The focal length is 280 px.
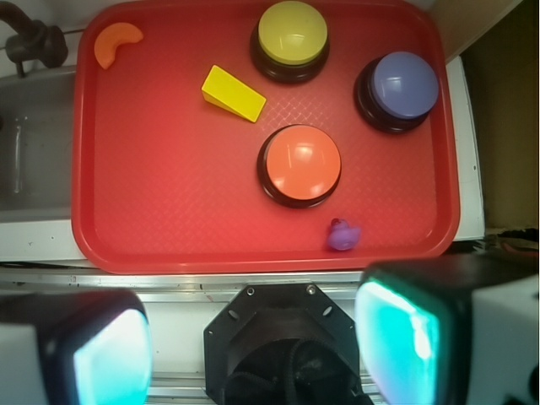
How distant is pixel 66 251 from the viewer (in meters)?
0.305

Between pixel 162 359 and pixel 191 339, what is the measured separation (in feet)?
0.130

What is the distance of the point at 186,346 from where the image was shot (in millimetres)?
298

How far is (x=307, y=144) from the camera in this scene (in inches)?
10.77

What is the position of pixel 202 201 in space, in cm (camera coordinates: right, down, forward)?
(-5.9, -0.6, 30.1)

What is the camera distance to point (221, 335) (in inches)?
10.99

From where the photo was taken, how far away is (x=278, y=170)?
27.3 centimetres

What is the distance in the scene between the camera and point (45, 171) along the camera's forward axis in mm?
324

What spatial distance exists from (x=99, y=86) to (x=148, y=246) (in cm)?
19.3

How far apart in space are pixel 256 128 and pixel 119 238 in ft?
0.630

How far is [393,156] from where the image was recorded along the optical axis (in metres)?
0.304

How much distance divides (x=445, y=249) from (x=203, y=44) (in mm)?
355

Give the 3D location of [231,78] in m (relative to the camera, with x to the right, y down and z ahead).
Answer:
(-0.026, -0.135, 0.290)

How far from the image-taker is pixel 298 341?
0.211 m

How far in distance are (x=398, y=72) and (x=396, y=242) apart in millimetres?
178

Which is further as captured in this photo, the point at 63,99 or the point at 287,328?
the point at 63,99

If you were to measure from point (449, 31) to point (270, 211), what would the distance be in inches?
11.23

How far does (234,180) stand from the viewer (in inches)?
11.92

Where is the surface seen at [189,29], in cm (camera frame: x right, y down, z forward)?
(-7.8, -20.5, 31.3)
